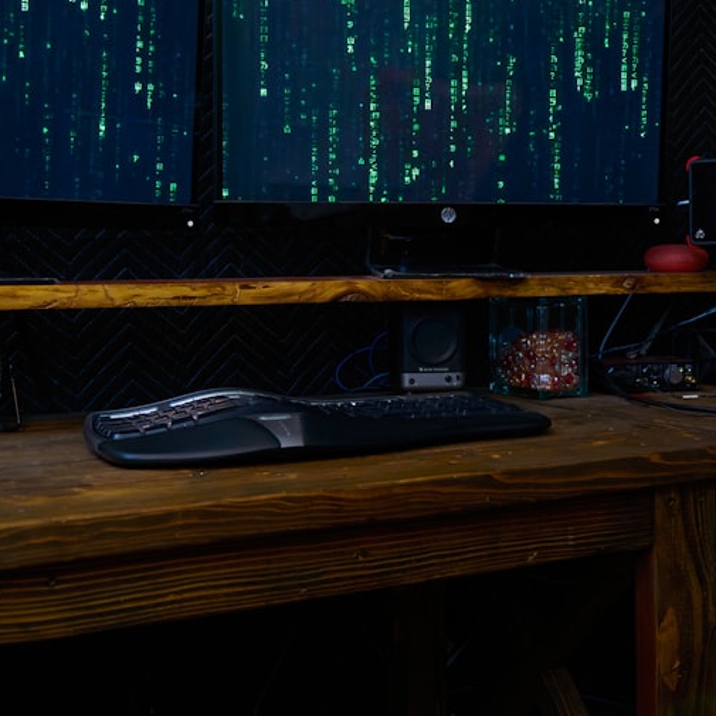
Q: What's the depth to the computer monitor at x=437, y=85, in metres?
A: about 1.859 m
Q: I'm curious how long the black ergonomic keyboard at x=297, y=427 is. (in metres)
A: about 0.478 m
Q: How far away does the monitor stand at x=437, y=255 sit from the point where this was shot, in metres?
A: about 1.932 m
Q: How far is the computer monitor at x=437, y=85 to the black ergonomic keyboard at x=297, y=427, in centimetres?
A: about 59.4 cm
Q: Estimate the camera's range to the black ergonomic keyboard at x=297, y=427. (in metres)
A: about 1.450 m
